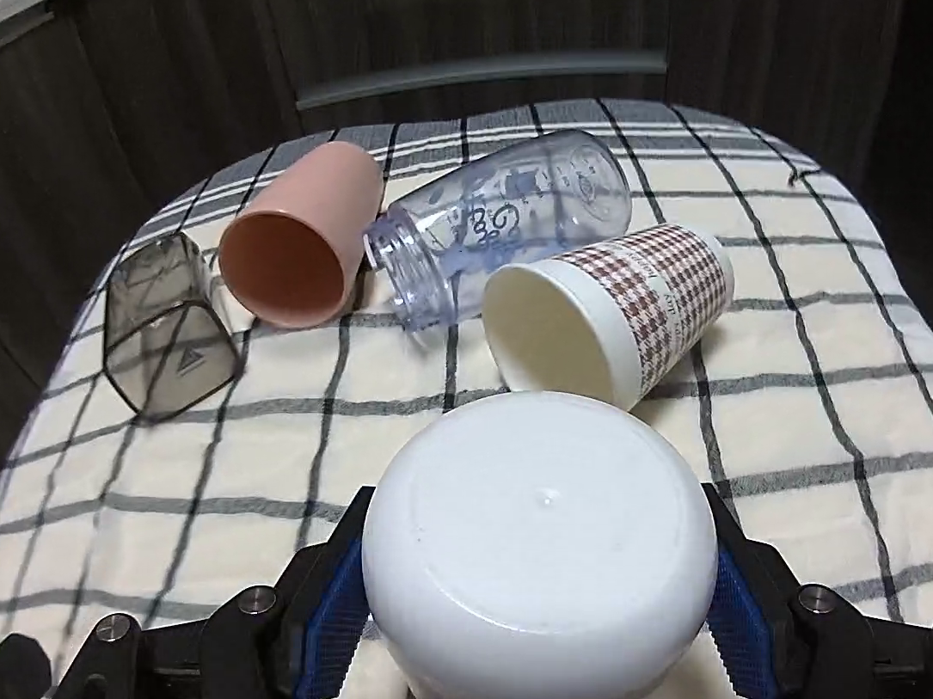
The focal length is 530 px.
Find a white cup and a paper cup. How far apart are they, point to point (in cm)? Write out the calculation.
White cup: pixel (538, 549), depth ≈ 7.6 cm
Paper cup: pixel (596, 321), depth ≈ 16.2 cm
Gap across the image ≈ 4.4 cm
Depth gap = 16.2 − 7.6 = 8.6 cm
Straight-line distance = √(gap across the image² + depth gap²) = √(4.4² + 8.6²) = 9.7 cm
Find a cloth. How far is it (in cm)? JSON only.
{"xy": [854, 449], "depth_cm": 19.2}
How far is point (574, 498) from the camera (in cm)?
8.3
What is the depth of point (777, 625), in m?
0.067
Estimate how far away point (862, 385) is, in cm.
21.3
